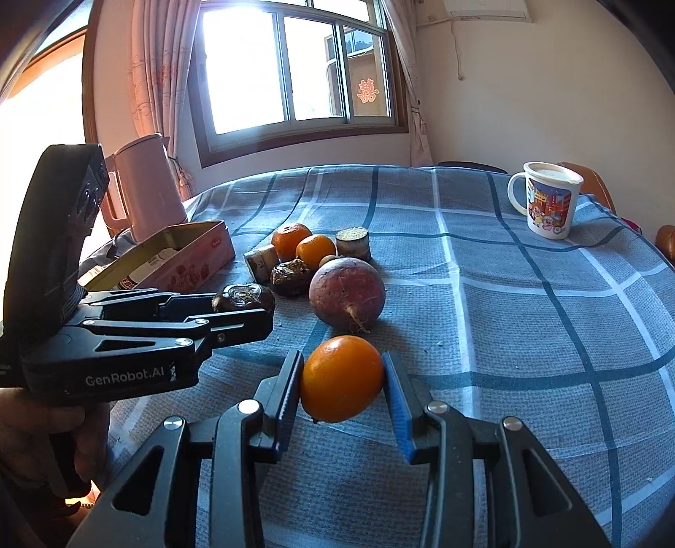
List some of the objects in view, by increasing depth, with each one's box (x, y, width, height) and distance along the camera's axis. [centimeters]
1. orange tangerine: [300, 335, 85, 88], 9.9 cm
2. purple round radish: [309, 258, 77, 75], 16.0 cm
3. cut root vegetable piece: [244, 245, 35, 39], 23.6 cm
4. orange tangerine: [296, 234, 41, 37], 24.5 cm
5. cut root vegetable piece: [336, 227, 36, 34], 24.8 cm
6. orange tangerine: [271, 223, 41, 39], 26.8 cm
7. pink electric kettle: [100, 133, 87, 110], 39.2 cm

